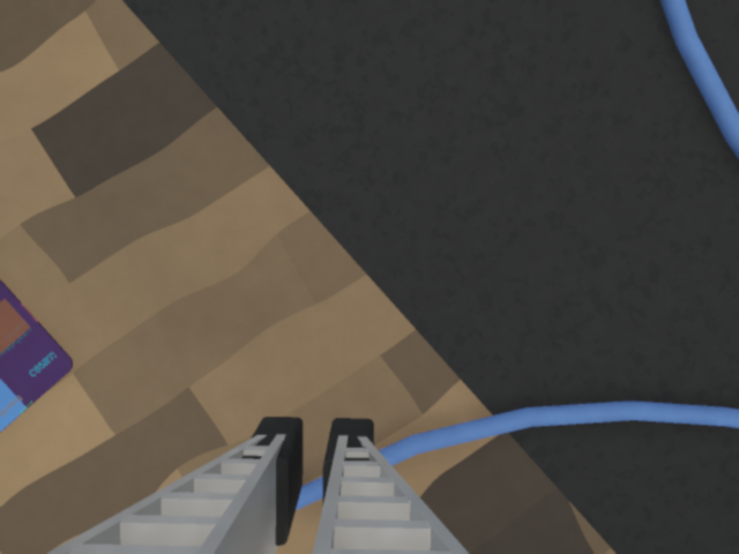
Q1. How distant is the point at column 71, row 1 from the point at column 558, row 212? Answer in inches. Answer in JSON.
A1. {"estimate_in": 6.4}

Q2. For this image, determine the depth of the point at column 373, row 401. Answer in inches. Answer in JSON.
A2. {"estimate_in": 6.6}

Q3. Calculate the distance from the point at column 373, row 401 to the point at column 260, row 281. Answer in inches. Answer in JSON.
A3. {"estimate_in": 2.0}

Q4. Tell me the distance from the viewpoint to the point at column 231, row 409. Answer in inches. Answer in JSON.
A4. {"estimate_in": 6.6}

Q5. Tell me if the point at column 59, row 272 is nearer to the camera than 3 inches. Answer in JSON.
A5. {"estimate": false}

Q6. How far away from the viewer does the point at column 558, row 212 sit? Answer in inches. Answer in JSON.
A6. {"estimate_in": 6.6}

